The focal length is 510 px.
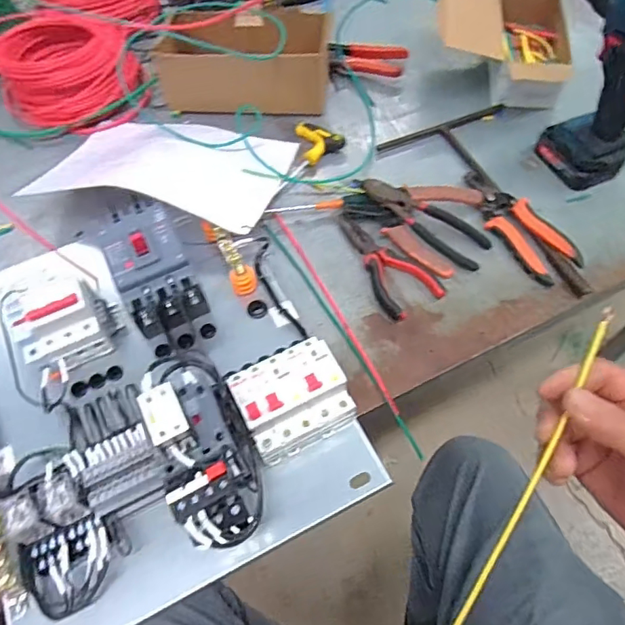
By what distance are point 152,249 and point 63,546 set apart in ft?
0.886

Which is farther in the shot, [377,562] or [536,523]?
[377,562]

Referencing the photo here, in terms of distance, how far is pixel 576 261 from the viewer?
0.549m

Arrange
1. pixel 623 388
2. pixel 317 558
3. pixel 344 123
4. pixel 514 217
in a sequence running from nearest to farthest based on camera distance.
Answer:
pixel 623 388
pixel 514 217
pixel 344 123
pixel 317 558

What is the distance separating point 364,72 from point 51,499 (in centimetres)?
67.3

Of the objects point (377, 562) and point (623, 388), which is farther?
point (377, 562)

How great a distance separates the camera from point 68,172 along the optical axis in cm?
61.4

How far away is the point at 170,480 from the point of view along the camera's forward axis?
370mm

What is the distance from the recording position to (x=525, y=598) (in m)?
0.501

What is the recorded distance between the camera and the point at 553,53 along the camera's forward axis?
28.13 inches

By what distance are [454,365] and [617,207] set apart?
0.297m

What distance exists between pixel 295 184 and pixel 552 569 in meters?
0.514

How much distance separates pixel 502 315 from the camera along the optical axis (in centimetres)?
53.8

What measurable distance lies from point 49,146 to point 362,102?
17.19 inches

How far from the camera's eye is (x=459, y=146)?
0.668 m

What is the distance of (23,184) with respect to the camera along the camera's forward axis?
61.6 centimetres

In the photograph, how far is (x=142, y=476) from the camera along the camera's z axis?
0.435m

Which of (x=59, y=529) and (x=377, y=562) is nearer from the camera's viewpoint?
(x=59, y=529)

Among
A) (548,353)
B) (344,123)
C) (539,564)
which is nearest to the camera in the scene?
(539,564)

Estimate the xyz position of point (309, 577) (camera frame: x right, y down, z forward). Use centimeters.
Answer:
(-0.5, 47.8, 91.9)

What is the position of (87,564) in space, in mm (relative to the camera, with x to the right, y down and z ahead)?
(-177, 198, 401)

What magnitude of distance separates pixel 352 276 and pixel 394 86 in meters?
0.347

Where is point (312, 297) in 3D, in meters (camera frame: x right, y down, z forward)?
(0.000, -0.016, 0.561)
